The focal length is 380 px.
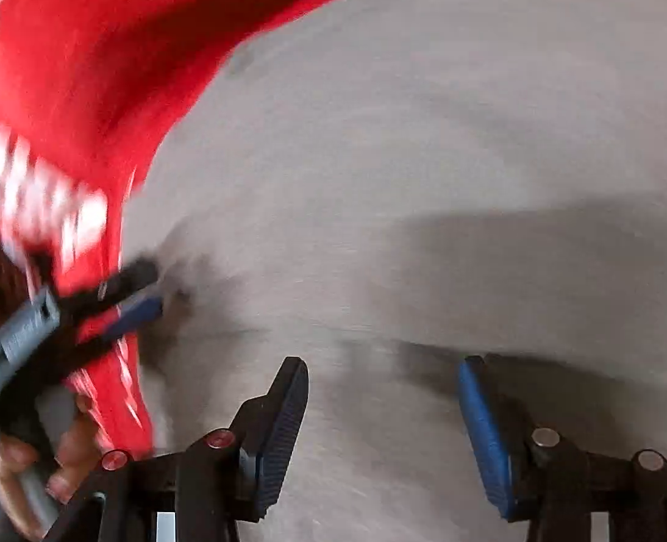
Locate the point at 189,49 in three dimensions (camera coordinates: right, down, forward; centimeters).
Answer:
(-12.6, -18.2, 25.7)

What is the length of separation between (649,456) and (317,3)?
0.278 m

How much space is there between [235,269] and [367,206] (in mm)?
90

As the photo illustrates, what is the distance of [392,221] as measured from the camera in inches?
5.72

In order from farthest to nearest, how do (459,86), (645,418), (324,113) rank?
(324,113), (459,86), (645,418)

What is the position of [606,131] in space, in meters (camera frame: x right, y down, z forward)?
(0.090, -0.048, 0.095)

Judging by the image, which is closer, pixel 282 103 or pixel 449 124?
pixel 449 124

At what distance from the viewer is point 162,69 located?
0.906 ft

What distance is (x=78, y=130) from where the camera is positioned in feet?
1.178

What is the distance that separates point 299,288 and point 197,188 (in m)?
0.125

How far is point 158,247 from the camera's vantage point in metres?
0.274

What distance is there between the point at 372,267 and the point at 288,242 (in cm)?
5.1

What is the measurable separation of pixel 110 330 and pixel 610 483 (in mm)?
287

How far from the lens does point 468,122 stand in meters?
0.128

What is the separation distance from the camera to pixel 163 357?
26.0 cm

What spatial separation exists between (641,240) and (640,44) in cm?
7.8

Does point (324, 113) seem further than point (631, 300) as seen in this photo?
Yes

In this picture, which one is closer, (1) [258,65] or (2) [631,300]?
(2) [631,300]

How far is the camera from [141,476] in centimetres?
7.2

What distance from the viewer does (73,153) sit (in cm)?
41.6

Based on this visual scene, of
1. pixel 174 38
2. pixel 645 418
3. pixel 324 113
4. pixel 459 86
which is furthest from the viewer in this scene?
pixel 174 38

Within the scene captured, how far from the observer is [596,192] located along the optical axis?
0.097 metres

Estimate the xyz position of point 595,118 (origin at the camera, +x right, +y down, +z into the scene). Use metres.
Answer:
(0.088, -0.053, 0.098)
